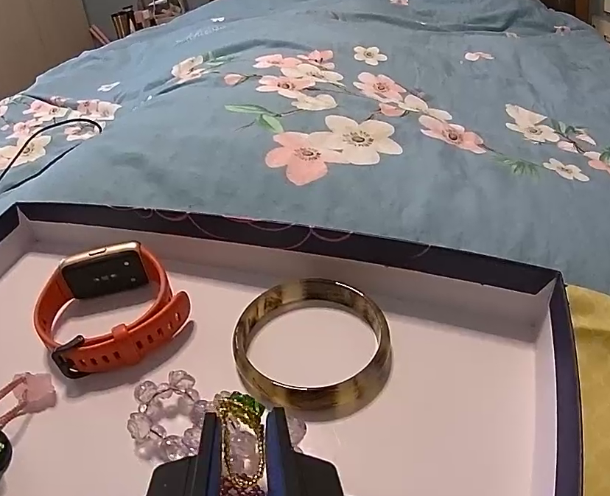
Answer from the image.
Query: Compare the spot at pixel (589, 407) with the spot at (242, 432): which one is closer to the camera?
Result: The spot at (242, 432)
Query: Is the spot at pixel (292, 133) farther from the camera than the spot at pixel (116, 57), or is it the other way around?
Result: The spot at pixel (116, 57)
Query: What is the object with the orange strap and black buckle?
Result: A smartwatch
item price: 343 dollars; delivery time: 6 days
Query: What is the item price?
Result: 343 dollars
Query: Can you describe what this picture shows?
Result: A gripper is over a shallow white-lined box holding jewellery and a watch, with a floral bedspread behind it.
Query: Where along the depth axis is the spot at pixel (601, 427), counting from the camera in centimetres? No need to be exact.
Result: 14 cm
